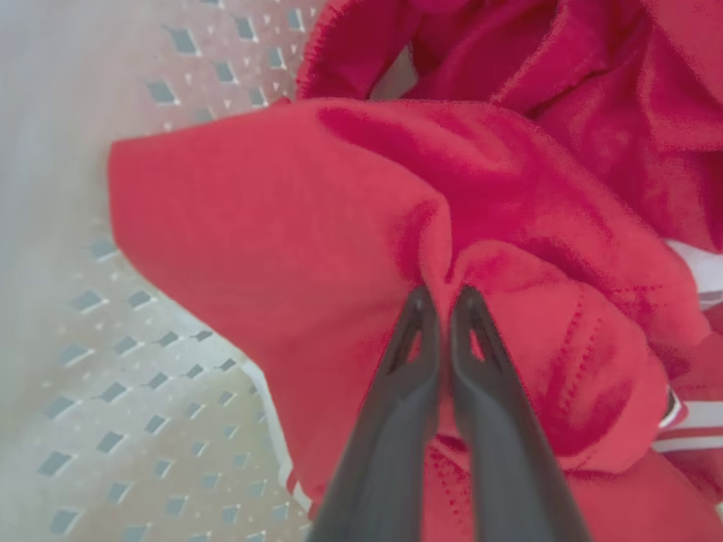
closer to viewer point (132, 394) vs point (252, 428) = point (132, 394)
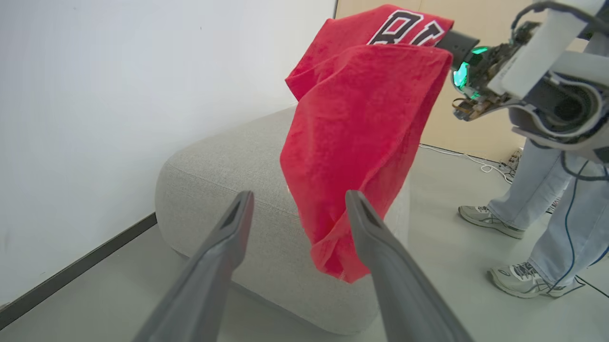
closer to viewer point (250, 327) vs the floor at (444, 184) = point (250, 327)
